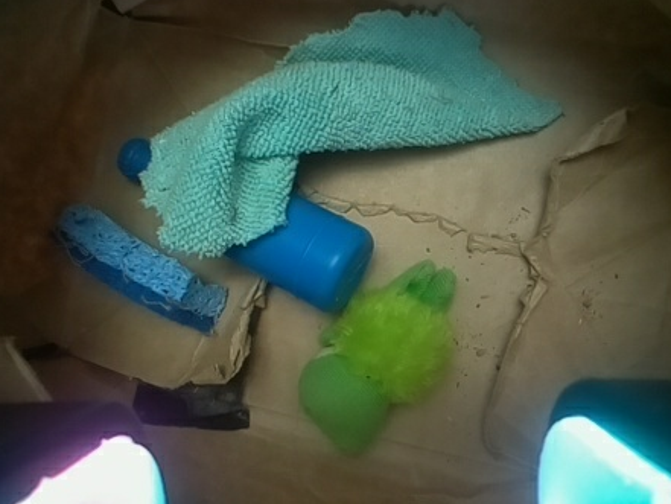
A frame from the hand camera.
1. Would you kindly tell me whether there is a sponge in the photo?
Yes, there is.
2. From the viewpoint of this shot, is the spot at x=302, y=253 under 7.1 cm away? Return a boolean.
False
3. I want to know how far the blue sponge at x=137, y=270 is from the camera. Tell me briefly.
It's 18.3 cm away.
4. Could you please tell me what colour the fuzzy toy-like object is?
Bright green
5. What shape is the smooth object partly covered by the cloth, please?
Roughly cylindrical
